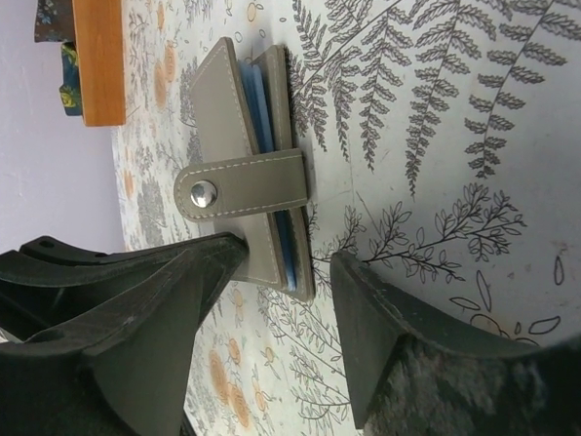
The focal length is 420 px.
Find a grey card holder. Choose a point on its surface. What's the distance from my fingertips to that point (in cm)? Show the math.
Where the fingertips would meet: at (267, 258), depth: about 14.9 cm
Grey card holder: at (247, 184), depth: about 15.6 cm
Forward = object depth - fingertip depth = 15.6 - 14.9 = 0.7 cm
Right of the fingertips: about -0.8 cm
Down from the fingertips: about -2.6 cm
Distance = sqrt(forward^2 + right^2 + down^2) = sqrt(0.7^2 + (-0.8)^2 + (-2.6)^2) = 2.8 cm
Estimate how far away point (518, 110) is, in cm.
8.7
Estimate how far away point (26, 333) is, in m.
0.185
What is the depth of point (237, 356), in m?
0.268
